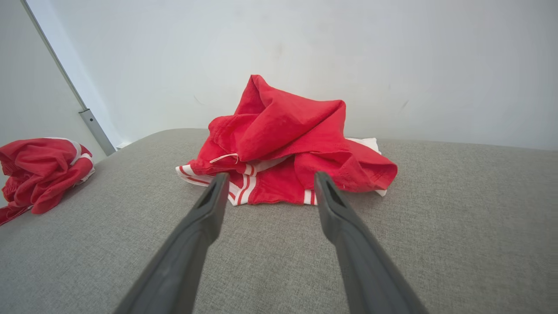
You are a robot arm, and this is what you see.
Compare the point at (170, 182) with the point at (221, 187): which one is closer to the camera?
The point at (221, 187).
How far off is the point at (280, 209) from whoever took this picture?
21.4 cm.
how far is the point at (170, 182) from the point at (80, 124) in real life
88.6 cm.
What is the direct line distance between the point at (221, 187) and the point at (151, 25)?
71.3 cm.
The point at (108, 82) is how far from the camera?
82.2 cm.
What's the depth of the point at (355, 258) in this frame?
6.8 cm.
please estimate depth for the point at (80, 124)
84.7 cm.
Let me check the distance from the point at (355, 258) to the point at (280, 209).
14.9 cm.
